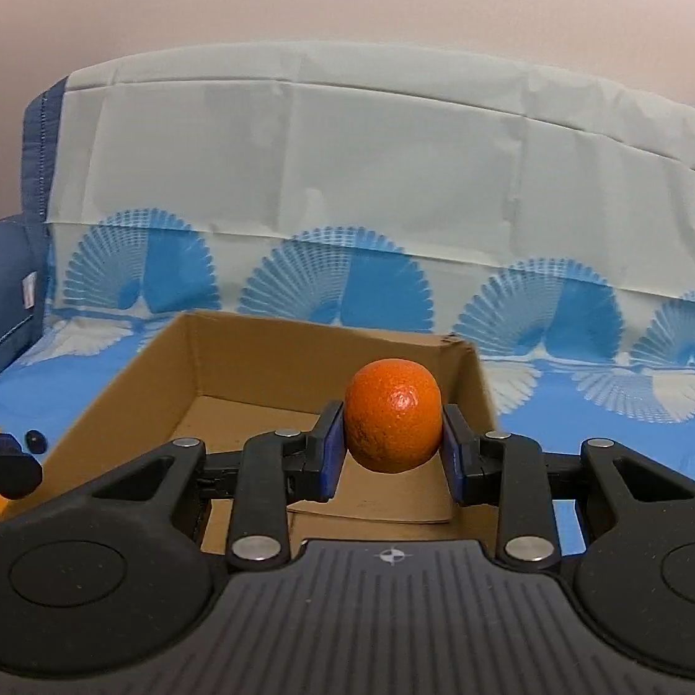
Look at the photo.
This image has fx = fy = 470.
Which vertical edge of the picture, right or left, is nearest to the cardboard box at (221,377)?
Left.
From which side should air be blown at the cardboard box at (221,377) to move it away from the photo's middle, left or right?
Right.
